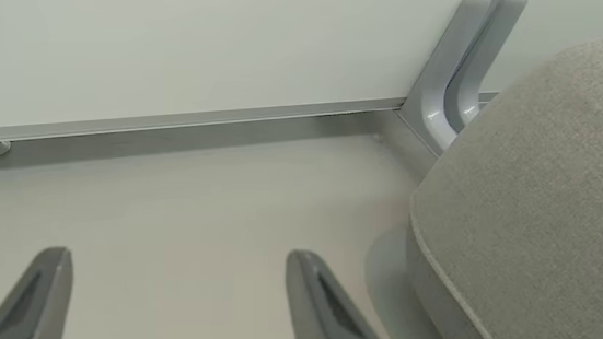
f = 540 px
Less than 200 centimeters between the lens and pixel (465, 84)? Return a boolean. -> true
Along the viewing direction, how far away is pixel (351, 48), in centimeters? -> approximately 70.2 centimeters
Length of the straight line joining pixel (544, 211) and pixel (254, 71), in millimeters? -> approximately 341 millimeters
